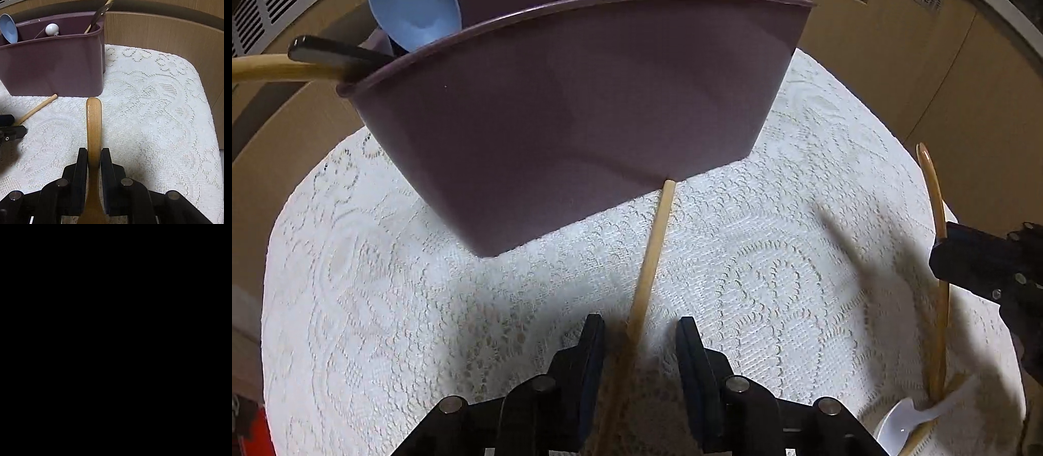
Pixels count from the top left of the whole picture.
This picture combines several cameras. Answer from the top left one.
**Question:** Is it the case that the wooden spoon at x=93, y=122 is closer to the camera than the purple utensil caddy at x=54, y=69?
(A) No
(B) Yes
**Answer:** (B)

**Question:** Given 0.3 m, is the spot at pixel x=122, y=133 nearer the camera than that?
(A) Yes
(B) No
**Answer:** (A)

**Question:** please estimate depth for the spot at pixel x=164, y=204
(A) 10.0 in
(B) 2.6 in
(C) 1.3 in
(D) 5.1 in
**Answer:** (B)

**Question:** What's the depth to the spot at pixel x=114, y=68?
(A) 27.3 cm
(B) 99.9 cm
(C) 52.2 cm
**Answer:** (A)

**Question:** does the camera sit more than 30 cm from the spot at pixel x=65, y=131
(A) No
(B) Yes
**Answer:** (A)

